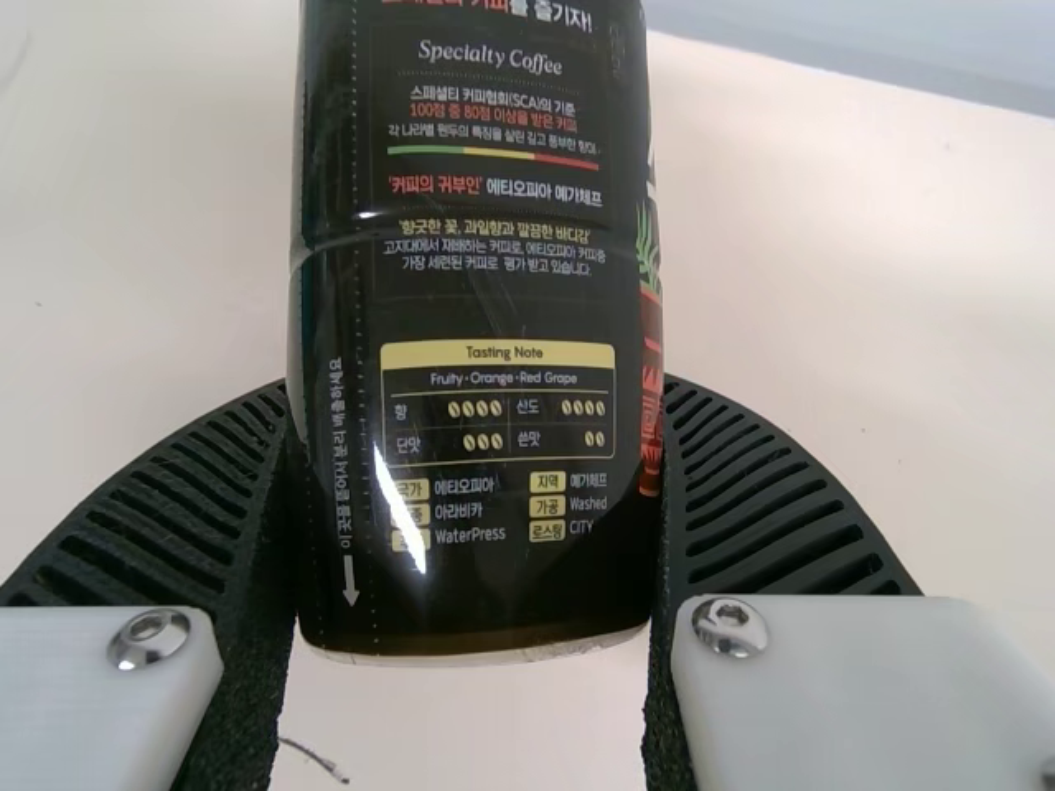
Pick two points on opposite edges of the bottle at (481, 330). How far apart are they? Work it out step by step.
True size ≈ 5.5 cm
Opposite edges: (290, 330), (660, 330)
Apparent size = 660 - 290 = 370 px
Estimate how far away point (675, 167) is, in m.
0.262
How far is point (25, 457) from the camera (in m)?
0.211
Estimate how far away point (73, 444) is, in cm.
21.3
